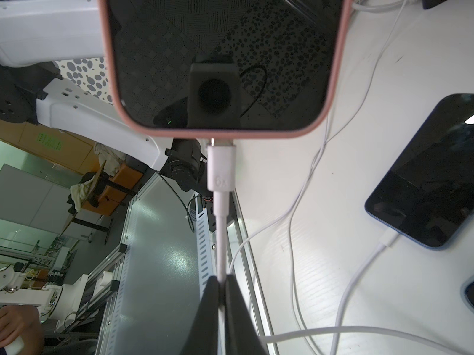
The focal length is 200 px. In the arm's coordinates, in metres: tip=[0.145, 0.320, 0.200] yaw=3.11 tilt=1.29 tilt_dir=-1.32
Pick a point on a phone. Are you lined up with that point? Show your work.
Phone: at (448, 168)
Going straight down, the gripper lands at: (351, 324)
Error right in the picture ≈ 0.133 m
Error up in the picture ≈ 0.106 m
Picture right, in the arm's axes = (cos(yaw), sin(yaw)) = (cos(3.11), sin(3.11)) = (-1.000, 0.032)
Picture up, in the arm's axes = (-sin(yaw), cos(yaw)) = (-0.032, -1.000)
Move = error right × picture right + error up × picture up = 0.133 × (-1.000, 0.032) + 0.106 × (-0.032, -1.000) = (-0.136, -0.102) m
New position = tip + move = (0.145, 0.320) + (-0.136, -0.102) = (0.009, 0.218) m
Length of the move = √((-0.136)² + (-0.102)²) = 0.170 m
Lined up (within 0.02 m)? 0.170 ≥ 0.02, so no
